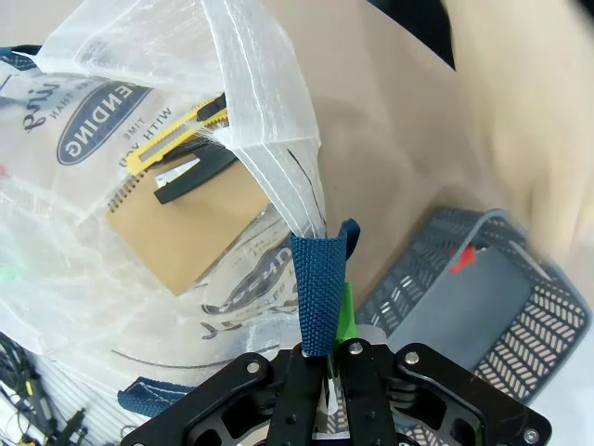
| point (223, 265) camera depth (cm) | 39 |
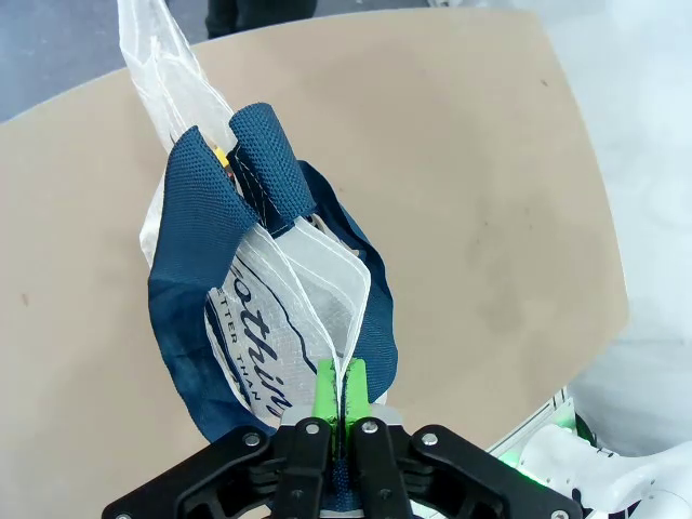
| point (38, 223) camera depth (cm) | 30 |
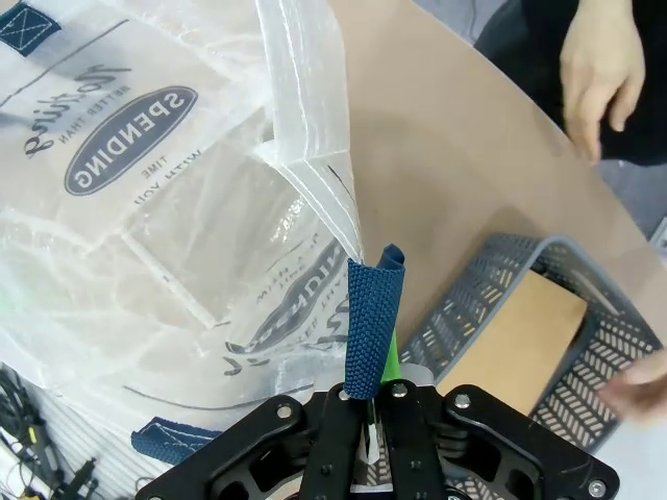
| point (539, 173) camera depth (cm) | 37 |
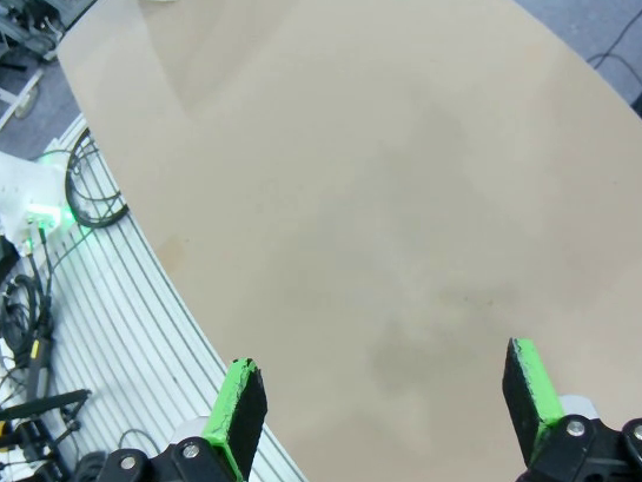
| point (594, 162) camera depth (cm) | 43 |
